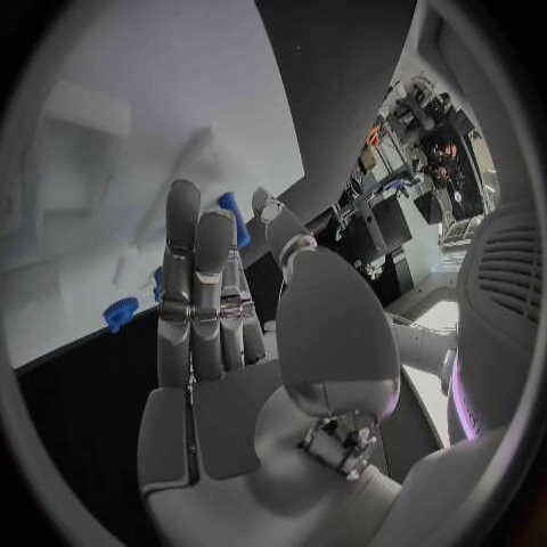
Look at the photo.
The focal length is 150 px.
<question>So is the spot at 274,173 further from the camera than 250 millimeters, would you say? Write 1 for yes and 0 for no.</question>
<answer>0</answer>
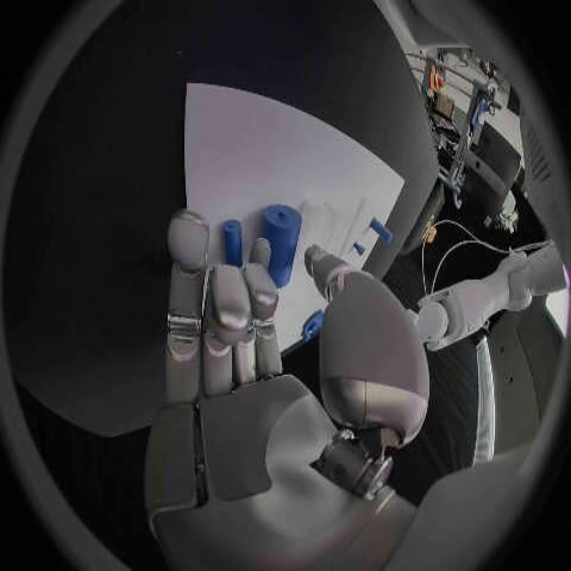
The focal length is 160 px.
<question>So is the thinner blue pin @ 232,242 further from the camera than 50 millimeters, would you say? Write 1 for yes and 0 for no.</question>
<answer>1</answer>
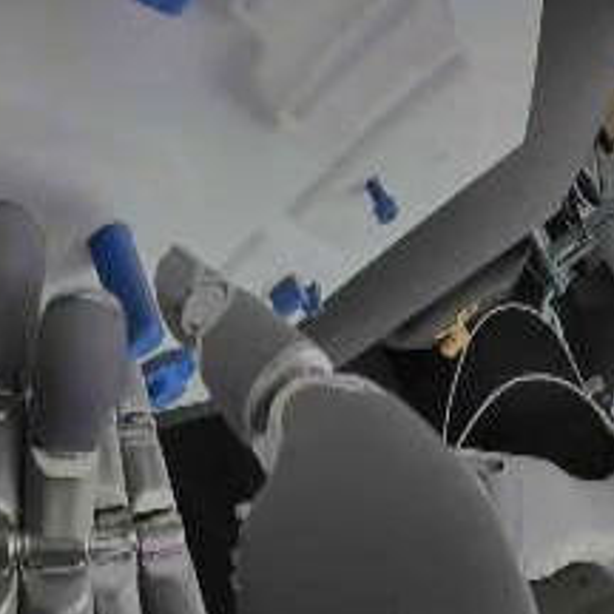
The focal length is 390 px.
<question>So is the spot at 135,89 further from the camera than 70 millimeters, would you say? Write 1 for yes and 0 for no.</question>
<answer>1</answer>
